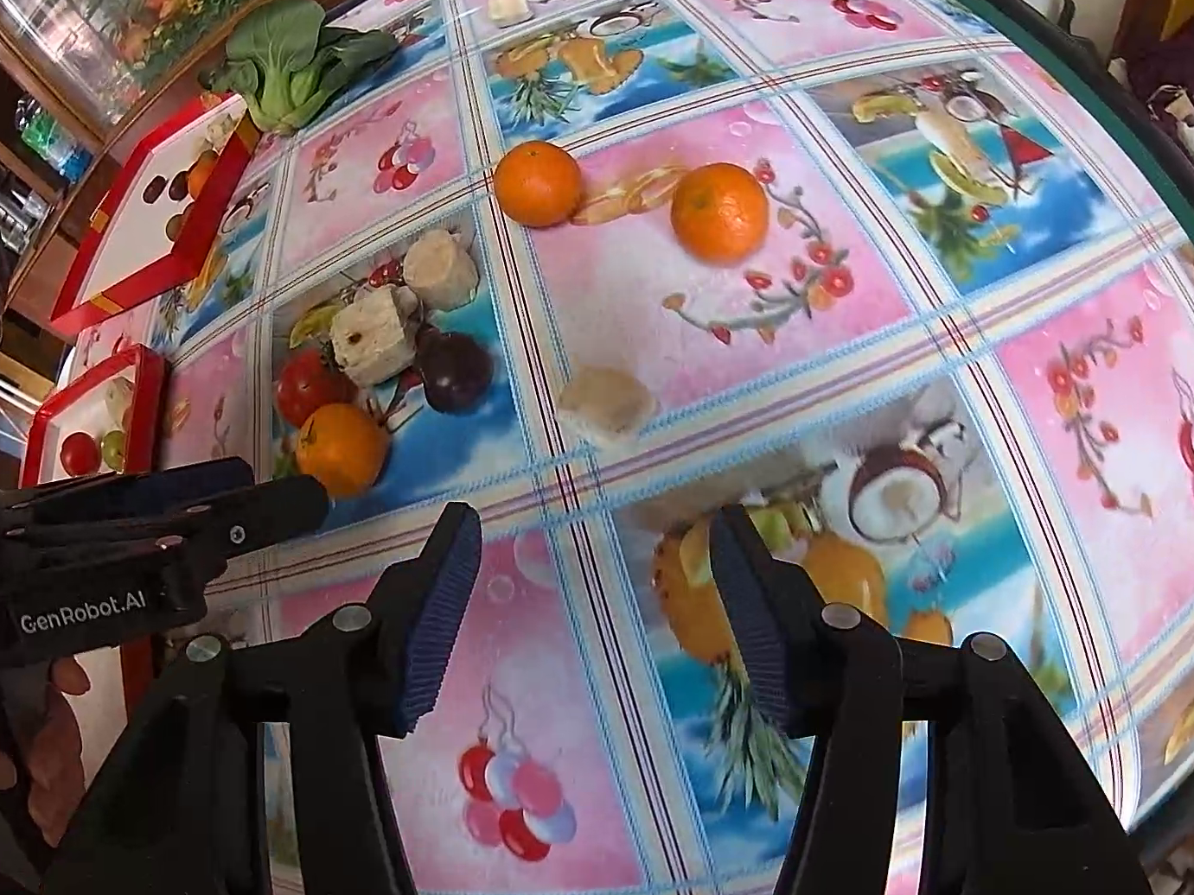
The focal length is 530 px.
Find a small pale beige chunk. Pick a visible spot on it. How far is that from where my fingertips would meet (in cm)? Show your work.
Where the fingertips would meet: at (597, 524), depth ≈ 12.9 cm
Small pale beige chunk: at (606, 402), depth ≈ 15.9 cm
Forward = object depth − fingertip depth = 15.9 − 12.9 = 3.0 cm
Right of the fingertips ≈ 0.3 cm
Down from the fingertips ≈ -2.9 cm
Total distance = √(forward² + right² + down²) = √(3.0² + 0.3² + (-2.9)²) = 4.2 cm
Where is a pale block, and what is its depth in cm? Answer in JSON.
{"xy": [510, 6], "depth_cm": 29.1}
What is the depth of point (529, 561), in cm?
16.5
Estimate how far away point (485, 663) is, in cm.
15.3
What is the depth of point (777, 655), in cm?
7.2
